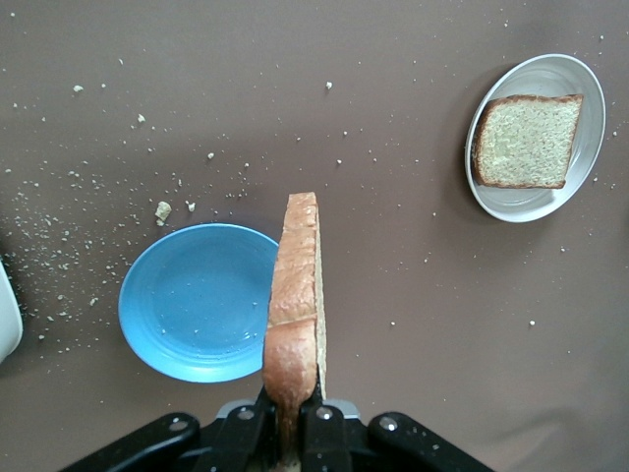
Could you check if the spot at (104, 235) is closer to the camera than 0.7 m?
Yes.
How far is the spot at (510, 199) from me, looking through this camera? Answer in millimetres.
490
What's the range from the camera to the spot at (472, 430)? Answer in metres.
0.651
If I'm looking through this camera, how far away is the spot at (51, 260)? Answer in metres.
0.375
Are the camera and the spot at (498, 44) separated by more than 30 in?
No.
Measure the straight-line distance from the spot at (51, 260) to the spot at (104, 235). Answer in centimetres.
5.6
